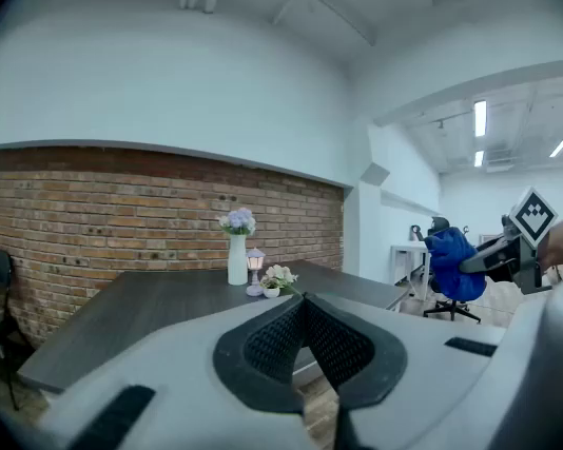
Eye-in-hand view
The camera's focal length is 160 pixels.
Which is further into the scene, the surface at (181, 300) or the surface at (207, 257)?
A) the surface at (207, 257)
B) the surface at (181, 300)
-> A) the surface at (207, 257)
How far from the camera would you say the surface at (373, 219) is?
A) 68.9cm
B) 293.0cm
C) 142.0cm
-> C) 142.0cm
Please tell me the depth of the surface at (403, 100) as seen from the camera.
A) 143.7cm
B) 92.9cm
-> B) 92.9cm
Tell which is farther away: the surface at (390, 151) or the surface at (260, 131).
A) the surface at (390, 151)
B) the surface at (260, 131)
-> A) the surface at (390, 151)
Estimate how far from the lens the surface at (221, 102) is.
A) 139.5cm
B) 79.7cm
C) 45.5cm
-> B) 79.7cm
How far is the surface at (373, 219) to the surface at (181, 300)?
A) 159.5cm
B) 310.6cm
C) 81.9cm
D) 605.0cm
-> A) 159.5cm
